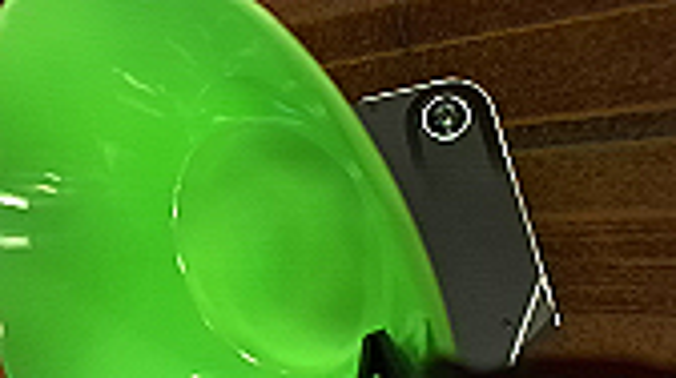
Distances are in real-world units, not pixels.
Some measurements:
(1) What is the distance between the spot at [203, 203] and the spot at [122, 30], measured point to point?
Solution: Approximately 76 mm
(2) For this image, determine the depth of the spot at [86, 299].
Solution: Approximately 165 mm
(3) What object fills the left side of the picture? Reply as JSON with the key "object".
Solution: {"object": "bowl"}
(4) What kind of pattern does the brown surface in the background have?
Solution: Wood grain
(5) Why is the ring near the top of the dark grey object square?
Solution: The ring isn't square; it is round.
